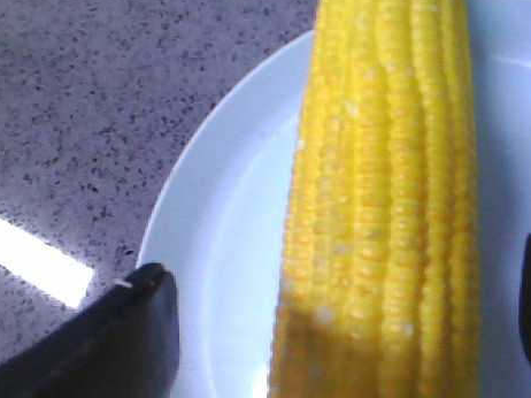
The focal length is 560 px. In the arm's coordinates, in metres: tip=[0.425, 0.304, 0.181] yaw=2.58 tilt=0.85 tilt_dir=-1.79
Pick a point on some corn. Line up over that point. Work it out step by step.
Corn: pixel (379, 171)
Going straight down, the gripper lands at: (369, 306)
Error right in the picture ~ 0.006 m
Error up in the picture ~ 0.028 m
Picture right, in the arm's axes = (cos(yaw), sin(yaw)) = (cos(2.58), sin(2.58)) = (-0.846, 0.533)
Picture up, in the arm's axes = (-sin(yaw), cos(yaw)) = (-0.533, -0.846)
Move = error right * picture right + error up * picture up = 0.006 * (-0.846, 0.533) + 0.028 * (-0.533, -0.846) = (-0.020, -0.020) m
Goal = tip + move = (0.425, 0.304) + (-0.020, -0.020) = (0.405, 0.284) m
Length of the move = sqrt((-0.020)**2 + (-0.020)**2) = 0.028 m
Already lined up (within 0.02 m)? 0.028 >= 0.02, so no
